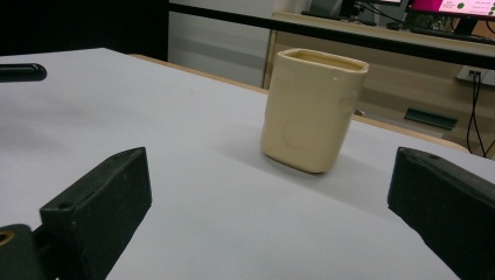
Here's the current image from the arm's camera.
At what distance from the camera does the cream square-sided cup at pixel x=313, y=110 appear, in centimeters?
around 22.7 centimeters
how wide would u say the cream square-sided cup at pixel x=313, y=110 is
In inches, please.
around 3.2 inches
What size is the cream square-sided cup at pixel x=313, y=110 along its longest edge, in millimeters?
around 132 millimeters
